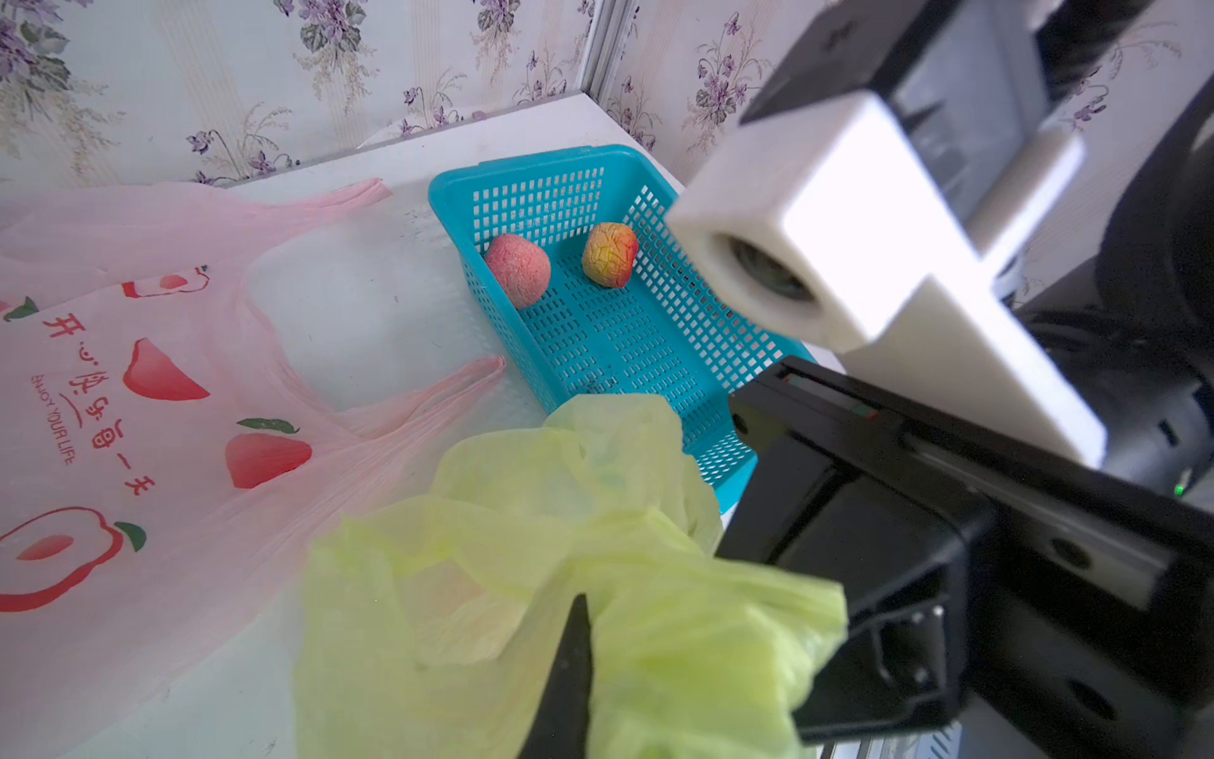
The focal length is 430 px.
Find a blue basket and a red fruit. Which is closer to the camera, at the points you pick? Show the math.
Blue basket: pixel (655, 336), depth ≈ 50.9 cm
Red fruit: pixel (263, 456), depth ≈ 32.2 cm
Compare the depths: 32.2 < 50.9
Closer: red fruit
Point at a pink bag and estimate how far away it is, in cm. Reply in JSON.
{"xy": [179, 465], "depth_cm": 30.2}
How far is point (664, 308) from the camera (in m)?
0.530
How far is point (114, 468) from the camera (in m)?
0.287
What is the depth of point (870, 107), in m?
0.056
